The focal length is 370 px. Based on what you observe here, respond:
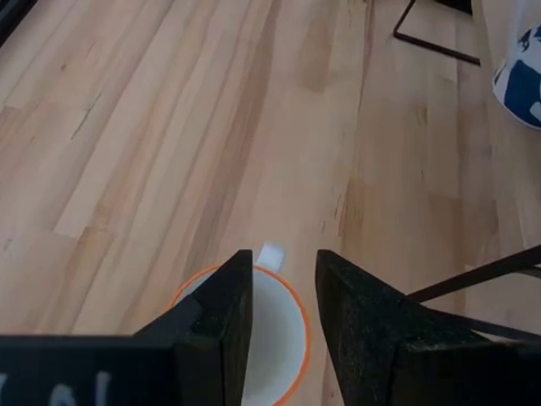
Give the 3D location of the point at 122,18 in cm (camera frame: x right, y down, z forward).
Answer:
(-17.5, -21.7, 42.3)

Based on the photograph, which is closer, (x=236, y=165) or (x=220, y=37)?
(x=236, y=165)

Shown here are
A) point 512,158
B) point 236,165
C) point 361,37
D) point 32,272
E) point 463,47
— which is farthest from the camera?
point 463,47

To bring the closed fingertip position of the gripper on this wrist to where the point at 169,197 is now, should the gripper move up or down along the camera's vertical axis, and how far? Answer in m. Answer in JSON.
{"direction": "up", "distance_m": 0.025}

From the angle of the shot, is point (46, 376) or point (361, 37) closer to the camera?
point (46, 376)

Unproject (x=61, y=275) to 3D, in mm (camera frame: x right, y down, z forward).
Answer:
(-172, 60, 291)

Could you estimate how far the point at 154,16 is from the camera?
43.7 centimetres

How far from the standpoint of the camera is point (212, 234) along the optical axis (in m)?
0.338

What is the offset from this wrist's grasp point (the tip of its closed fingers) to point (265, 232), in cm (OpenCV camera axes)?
(-1.1, 0.8, 24.3)

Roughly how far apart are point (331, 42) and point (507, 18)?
0.684ft

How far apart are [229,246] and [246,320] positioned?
255mm

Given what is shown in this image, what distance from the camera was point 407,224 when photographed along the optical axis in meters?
0.396

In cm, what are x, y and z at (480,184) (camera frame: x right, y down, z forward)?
(25.3, -2.2, 44.8)

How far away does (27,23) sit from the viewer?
0.388 m

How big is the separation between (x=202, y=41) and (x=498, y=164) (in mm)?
343

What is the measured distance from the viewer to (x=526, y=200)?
0.248 m

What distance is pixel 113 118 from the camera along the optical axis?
1.193 feet

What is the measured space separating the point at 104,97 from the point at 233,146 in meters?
0.143

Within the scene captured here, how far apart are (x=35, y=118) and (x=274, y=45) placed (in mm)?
287

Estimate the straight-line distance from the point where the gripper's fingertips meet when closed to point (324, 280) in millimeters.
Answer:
16

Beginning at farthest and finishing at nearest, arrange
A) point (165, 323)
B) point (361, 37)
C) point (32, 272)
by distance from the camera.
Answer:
point (361, 37) → point (32, 272) → point (165, 323)

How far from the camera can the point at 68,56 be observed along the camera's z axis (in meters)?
0.382

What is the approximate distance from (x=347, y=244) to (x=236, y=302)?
30.9 centimetres

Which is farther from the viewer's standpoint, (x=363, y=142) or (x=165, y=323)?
(x=363, y=142)

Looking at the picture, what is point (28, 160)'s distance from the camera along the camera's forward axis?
0.324m

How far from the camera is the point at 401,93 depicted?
0.483 m

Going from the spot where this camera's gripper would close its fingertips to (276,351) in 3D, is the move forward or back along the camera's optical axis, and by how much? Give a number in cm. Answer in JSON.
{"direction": "forward", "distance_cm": 10.4}
